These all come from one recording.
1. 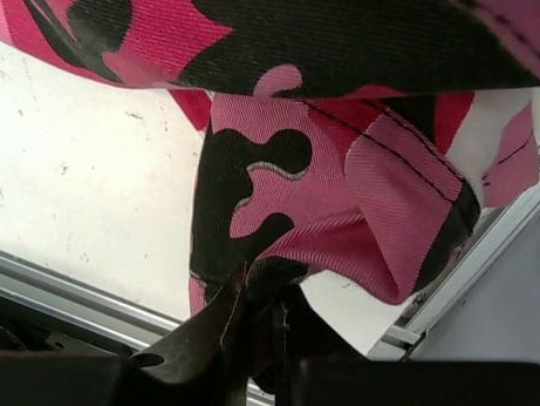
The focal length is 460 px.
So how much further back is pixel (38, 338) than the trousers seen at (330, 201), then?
20.1 cm
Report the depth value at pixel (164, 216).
23.2 cm
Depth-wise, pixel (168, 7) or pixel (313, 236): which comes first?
pixel (168, 7)
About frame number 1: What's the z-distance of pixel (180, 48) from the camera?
9.8 cm
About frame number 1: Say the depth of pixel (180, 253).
24.6 cm
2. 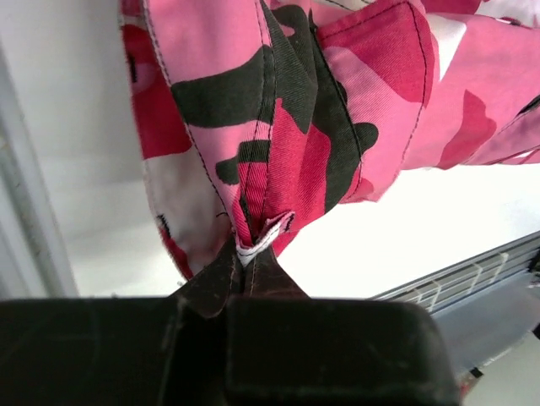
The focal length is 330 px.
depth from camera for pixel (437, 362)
3.0 cm
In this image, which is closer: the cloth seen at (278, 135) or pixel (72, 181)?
the cloth seen at (278, 135)
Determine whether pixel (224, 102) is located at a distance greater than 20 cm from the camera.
nope
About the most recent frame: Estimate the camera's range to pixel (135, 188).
19.6 cm
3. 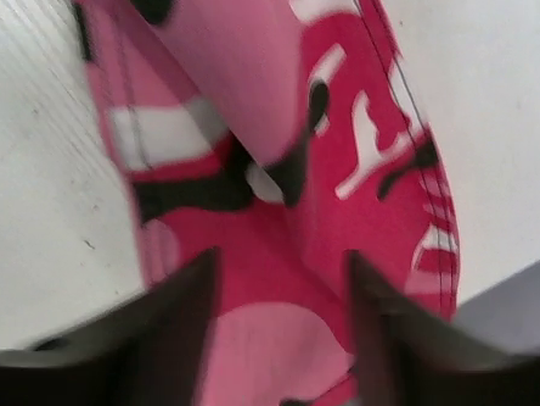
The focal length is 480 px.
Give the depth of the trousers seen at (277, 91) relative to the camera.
15.3 cm
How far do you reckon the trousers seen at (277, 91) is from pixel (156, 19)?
4.2 cm
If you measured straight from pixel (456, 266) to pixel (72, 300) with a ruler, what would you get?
19.5 cm
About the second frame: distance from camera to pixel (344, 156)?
15.5 cm
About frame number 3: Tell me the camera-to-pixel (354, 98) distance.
19.1 cm
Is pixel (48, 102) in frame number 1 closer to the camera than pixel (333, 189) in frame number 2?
nope
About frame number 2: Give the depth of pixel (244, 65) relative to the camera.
10.7 cm
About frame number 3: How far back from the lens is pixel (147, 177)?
19.2 cm
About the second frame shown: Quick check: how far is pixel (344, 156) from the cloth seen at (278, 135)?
4.2 cm
